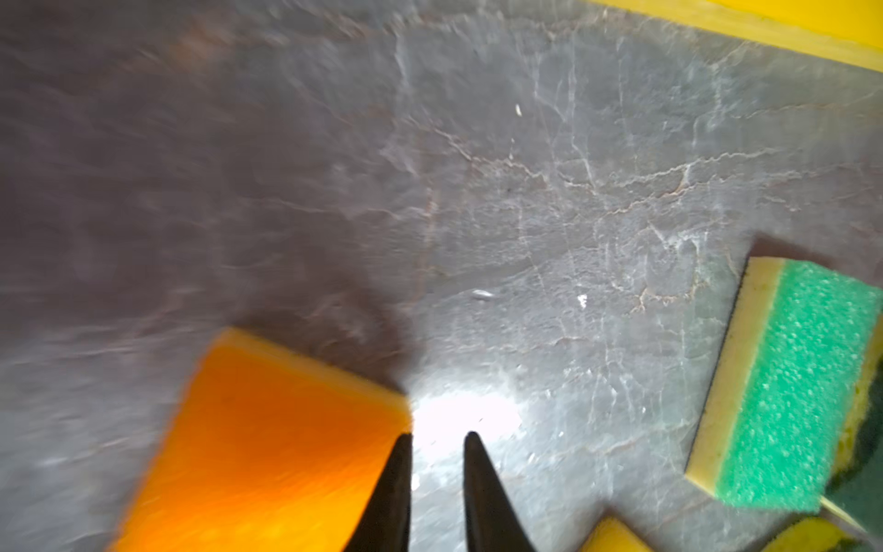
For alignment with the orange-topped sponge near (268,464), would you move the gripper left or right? left
